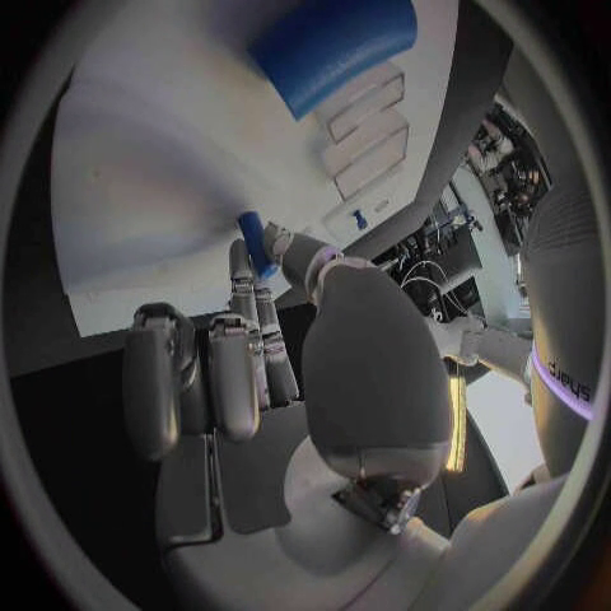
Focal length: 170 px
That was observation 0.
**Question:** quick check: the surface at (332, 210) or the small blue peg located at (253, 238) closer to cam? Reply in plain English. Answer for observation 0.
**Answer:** Out of the surface at (332, 210) and the small blue peg located at (253, 238), closest to the camera is the small blue peg located at (253, 238).

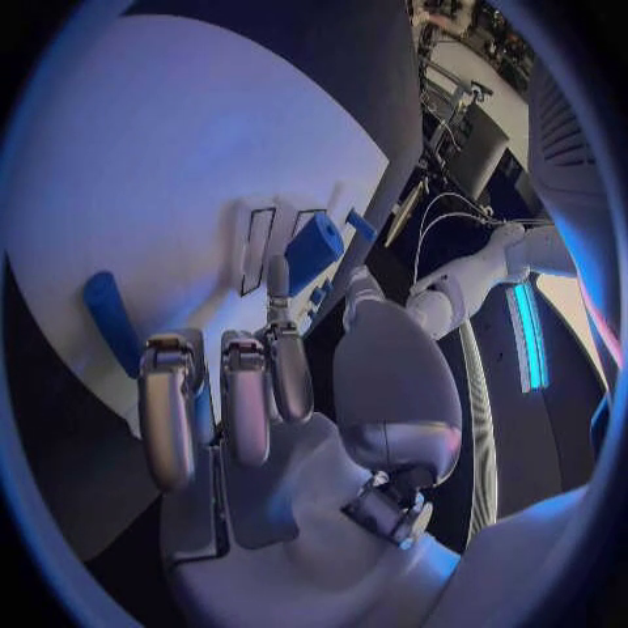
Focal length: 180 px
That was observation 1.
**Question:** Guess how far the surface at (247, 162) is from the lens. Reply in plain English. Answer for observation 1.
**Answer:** The distance from the camera to the surface at (247, 162) is 3.0 inches.

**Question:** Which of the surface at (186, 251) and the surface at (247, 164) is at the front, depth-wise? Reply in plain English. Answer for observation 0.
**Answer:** Of the surface at (247, 164) and the surface at (186, 251), the one nearer the lens is the surface at (247, 164).

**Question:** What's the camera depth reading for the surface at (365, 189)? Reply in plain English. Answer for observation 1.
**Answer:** The distance from the camera to the surface at (365, 189) is 9.1 inches.

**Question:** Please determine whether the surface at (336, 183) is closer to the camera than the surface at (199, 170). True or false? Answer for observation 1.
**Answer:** False.

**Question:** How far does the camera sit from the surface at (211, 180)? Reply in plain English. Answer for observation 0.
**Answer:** The surface at (211, 180) sits 3.3 inches from the camera.

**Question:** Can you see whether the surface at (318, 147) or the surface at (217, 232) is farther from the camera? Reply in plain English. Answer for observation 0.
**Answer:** Comparing the surface at (217, 232) and the surface at (318, 147), the more distant object is the surface at (217, 232).

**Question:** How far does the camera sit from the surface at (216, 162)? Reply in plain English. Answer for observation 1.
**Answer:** The surface at (216, 162) sits 2.5 inches from the camera.

